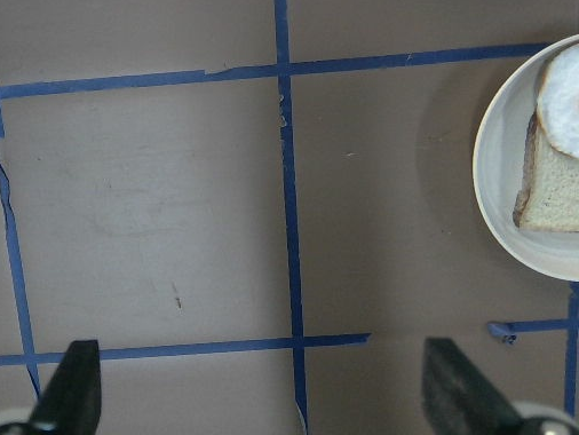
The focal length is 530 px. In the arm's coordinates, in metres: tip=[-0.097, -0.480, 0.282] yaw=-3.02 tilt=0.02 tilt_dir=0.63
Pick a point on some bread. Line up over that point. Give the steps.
Bread: at (547, 203)
Where the gripper would land: (238, 188)
Offset right in the picture ≈ 0.248 m
Offset up in the picture ≈ -0.015 m
Picture right, in the arm's axes = (cos(yaw), sin(yaw)) = (cos(-3.02), sin(-3.02)) = (-0.993, -0.121)
Picture up, in the arm's axes = (-sin(yaw), cos(yaw)) = (0.121, -0.993)
Move = offset right × picture right + offset up × picture up = 0.248 × (-0.993, -0.121) + (-0.015) × (0.121, -0.993) = (-0.248, -0.015) m
Goal = tip + move = (-0.097, -0.480) + (-0.248, -0.015) = (-0.345, -0.495) m
Distance to move = √((-0.248)² + (-0.015)²) = 0.248 m
Lined up to begin with (within 0.02 m)? 0.248 ≥ 0.02, so no
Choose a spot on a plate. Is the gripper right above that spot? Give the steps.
Plate: at (547, 252)
Where the gripper would land: (238, 188)
Offset right in the picture ≈ 0.256 m
Offset up in the picture ≈ -0.058 m
Picture right, in the arm's axes = (cos(yaw), sin(yaw)) = (cos(-3.02), sin(-3.02)) = (-0.993, -0.121)
Picture up, in the arm's axes = (-sin(yaw), cos(yaw)) = (0.121, -0.993)
Move = offset right × picture right + offset up × picture up = 0.256 × (-0.993, -0.121) + (-0.058) × (0.121, -0.993) = (-0.261, 0.027) m
Goal = tip + move = (-0.097, -0.480) + (-0.261, 0.027) = (-0.358, -0.453) m
Distance to move = √((-0.261)² + 0.027²) = 0.262 m
Lined up (within 0.02 m)? 0.262 ≥ 0.02, so no
